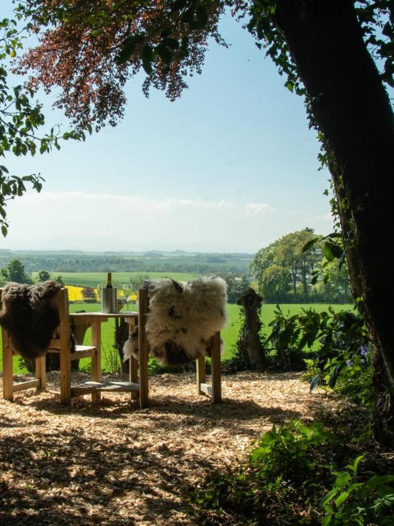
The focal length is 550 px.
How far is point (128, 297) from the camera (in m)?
6.07
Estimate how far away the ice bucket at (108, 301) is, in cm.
543.0
